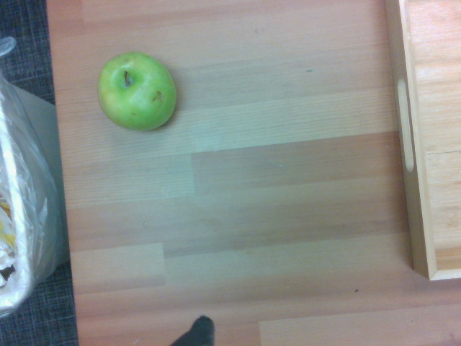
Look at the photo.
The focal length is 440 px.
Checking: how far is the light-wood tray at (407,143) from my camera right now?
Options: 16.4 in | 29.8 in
16.4 in
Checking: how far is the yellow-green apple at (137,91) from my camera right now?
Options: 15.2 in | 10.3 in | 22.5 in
15.2 in
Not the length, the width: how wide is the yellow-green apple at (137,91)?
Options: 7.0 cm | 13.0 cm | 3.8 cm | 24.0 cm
7.0 cm
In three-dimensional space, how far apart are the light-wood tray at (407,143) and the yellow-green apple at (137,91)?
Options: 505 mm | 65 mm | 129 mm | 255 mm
255 mm
